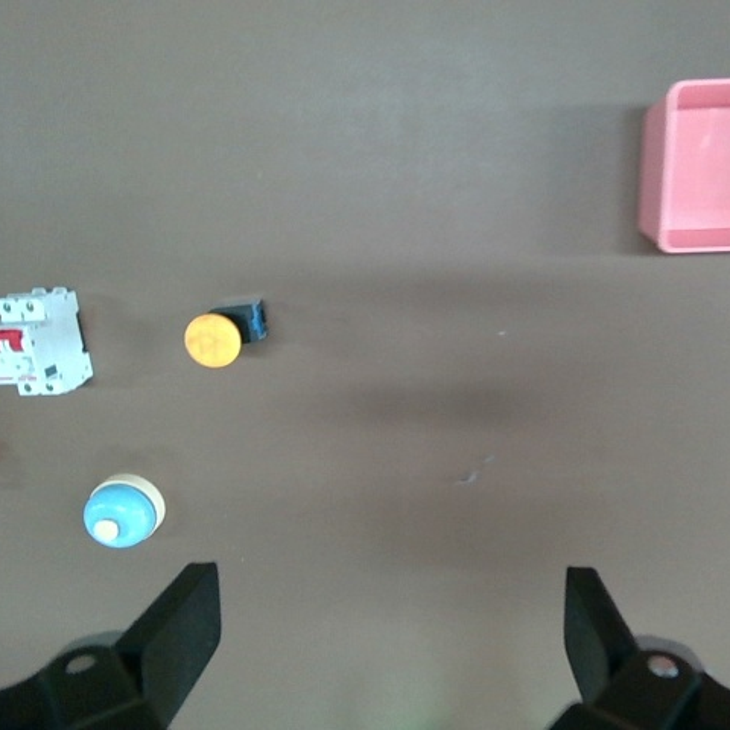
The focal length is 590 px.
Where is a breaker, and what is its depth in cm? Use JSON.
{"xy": [32, 350], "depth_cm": 43.1}
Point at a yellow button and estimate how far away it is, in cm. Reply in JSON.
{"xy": [212, 338], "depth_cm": 41.7}
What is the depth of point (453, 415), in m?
0.517
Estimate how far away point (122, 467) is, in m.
0.533
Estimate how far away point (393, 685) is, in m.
0.607
